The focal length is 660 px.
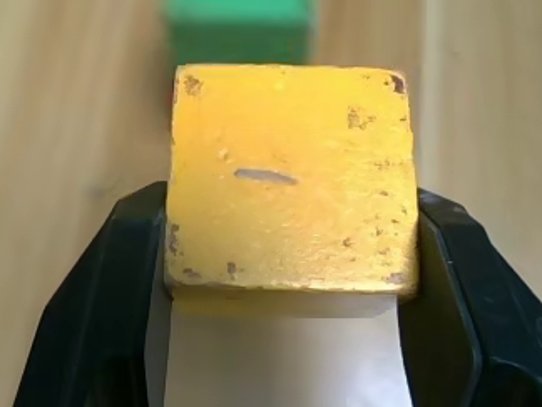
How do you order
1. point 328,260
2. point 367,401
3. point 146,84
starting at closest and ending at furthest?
point 328,260, point 367,401, point 146,84

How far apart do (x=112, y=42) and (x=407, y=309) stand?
185mm

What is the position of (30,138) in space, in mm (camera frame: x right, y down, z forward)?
(-89, -24, 240)

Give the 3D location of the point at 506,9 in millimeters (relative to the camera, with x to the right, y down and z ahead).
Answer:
(92, -76, 258)

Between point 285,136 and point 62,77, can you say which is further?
point 62,77

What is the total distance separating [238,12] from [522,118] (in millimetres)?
125

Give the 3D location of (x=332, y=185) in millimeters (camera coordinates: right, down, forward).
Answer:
(10, -3, 110)

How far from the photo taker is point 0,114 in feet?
0.800

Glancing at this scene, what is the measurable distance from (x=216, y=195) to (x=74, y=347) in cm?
3.8

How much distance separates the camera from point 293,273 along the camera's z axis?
10.4cm

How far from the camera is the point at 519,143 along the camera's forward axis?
0.776 ft

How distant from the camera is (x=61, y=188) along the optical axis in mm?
232

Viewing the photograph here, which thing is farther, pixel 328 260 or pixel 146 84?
pixel 146 84

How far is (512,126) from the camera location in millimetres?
239

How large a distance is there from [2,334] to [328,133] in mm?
150

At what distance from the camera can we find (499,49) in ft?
0.824

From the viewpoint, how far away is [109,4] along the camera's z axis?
0.262m

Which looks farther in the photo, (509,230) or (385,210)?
(509,230)

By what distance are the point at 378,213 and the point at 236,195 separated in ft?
0.077

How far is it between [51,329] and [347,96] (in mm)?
64

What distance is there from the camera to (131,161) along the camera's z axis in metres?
0.236

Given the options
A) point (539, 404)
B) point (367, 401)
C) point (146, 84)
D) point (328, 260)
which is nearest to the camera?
point (539, 404)

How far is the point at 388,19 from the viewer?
0.843ft
